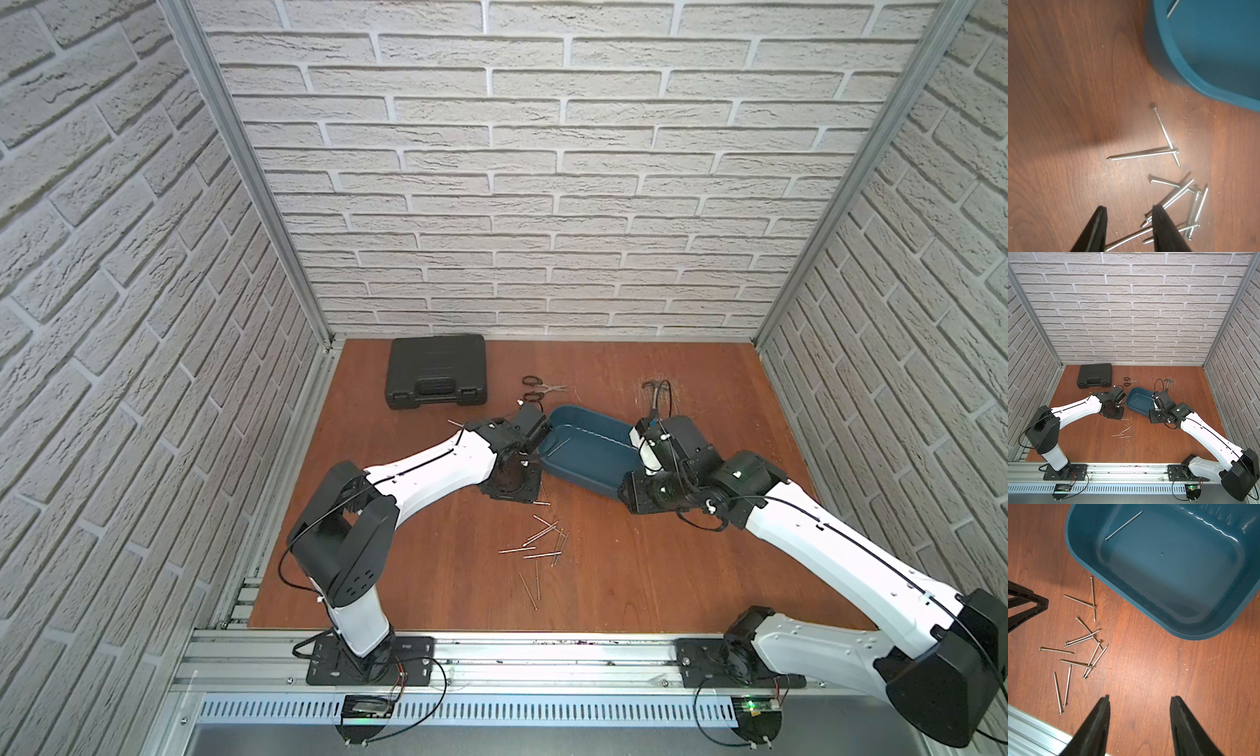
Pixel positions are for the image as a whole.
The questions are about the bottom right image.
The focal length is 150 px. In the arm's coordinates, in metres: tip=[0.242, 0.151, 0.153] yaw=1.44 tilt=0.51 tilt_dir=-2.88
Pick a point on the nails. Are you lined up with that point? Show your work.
Nails: at (1083, 640)
Going straight down, the gripper lands at: (1162, 657)
Offset right in the picture ≈ -0.139 m
Offset up in the picture ≈ 0.022 m
Picture right, in the arm's axes = (cos(yaw), sin(yaw)) = (cos(1.44), sin(1.44)) = (0.130, 0.991)
Picture up, in the arm's axes = (-sin(yaw), cos(yaw)) = (-0.991, 0.130)
Move = offset right × picture right + offset up × picture up = -0.139 × (0.130, 0.991) + 0.022 × (-0.991, 0.130) = (-0.040, -0.135) m
New position = tip + move = (0.242, 0.151) + (-0.040, -0.135) = (0.202, 0.016) m
Distance to move = √((-0.040)² + (-0.135)²) = 0.141 m
Lined up (within 0.02 m)? 0.141 ≥ 0.02, so no
